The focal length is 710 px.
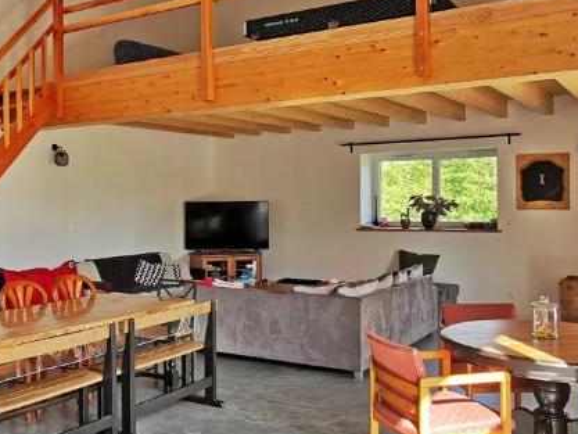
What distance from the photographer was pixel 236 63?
5475 mm

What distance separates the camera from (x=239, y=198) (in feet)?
35.8

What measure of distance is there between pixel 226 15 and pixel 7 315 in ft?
25.0

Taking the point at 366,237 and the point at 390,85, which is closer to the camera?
the point at 390,85

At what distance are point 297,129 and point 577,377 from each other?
5.88m

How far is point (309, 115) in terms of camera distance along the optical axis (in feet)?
23.1

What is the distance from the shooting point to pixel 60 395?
396 cm

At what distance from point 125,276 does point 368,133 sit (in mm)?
3793

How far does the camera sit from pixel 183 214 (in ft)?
34.7

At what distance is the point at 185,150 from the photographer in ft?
35.2

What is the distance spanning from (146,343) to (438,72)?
276 cm

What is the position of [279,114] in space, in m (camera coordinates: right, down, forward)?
(-0.13, -0.98, 6.81)

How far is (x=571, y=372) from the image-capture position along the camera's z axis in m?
3.58

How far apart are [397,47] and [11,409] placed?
10.8ft

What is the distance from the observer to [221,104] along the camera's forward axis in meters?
5.53

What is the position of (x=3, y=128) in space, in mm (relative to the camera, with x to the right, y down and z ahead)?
(-2702, -839, 6329)

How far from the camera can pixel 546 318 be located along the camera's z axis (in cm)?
424

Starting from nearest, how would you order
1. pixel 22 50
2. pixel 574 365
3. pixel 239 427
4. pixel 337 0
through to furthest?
pixel 574 365 → pixel 239 427 → pixel 22 50 → pixel 337 0

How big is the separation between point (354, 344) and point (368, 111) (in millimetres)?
2291

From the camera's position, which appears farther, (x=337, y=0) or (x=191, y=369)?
(x=337, y=0)

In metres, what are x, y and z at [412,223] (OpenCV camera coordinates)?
(1.55, 0.09, 9.81)

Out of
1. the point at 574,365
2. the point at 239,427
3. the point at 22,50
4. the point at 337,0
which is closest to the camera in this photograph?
the point at 574,365

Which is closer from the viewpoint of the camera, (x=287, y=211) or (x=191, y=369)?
(x=191, y=369)
